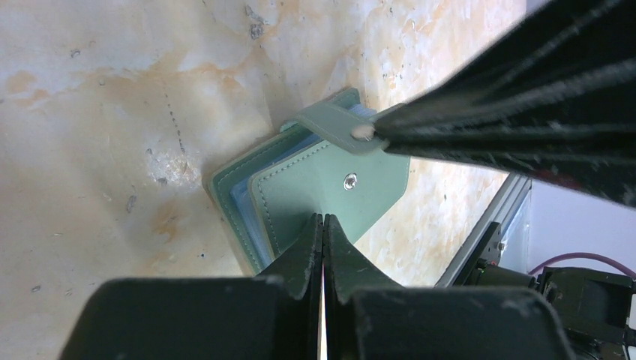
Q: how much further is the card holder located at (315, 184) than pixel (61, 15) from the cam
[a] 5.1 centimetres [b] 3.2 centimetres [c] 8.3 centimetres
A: [a]
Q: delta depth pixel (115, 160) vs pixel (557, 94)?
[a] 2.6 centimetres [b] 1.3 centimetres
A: [a]
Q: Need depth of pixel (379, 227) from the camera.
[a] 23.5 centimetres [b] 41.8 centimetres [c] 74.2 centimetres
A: [a]
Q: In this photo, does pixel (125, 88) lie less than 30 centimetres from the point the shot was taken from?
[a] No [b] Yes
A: [b]
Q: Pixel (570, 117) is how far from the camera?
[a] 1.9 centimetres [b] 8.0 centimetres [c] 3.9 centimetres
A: [b]
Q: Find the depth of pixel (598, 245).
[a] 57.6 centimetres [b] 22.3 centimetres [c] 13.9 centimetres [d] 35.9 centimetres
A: [a]
